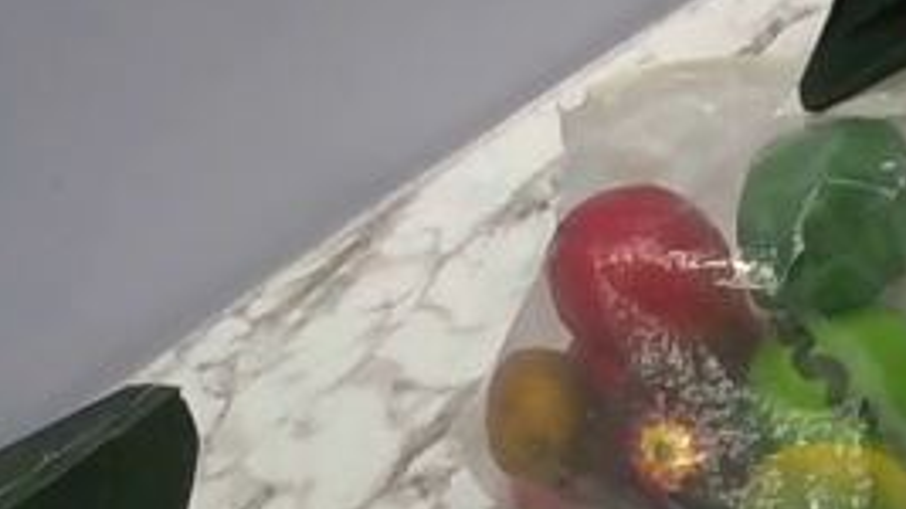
Q1. 0.032 meters: is the red fruit at <639, 269> wider than that?
[A] No [B] Yes
A1. [B] Yes

Q2. Please compute the straight-line distance between the bag at <738, 374> and the red fruit at <639, 269>.
[A] 0.025 meters [B] 0.017 meters [C] 0.037 meters [D] 0.056 meters
A2. [D] 0.056 meters

Q3. In this picture, how far from the camera is the bag at <738, 374>?
[A] 0.110 meters [B] 0.236 meters [C] 0.507 meters [D] 0.051 meters
A3. [C] 0.507 meters

Q4. Could you estimate how far the red fruit at <639, 269> is from the camera?
[A] 0.270 meters [B] 0.519 meters
A4. [B] 0.519 meters

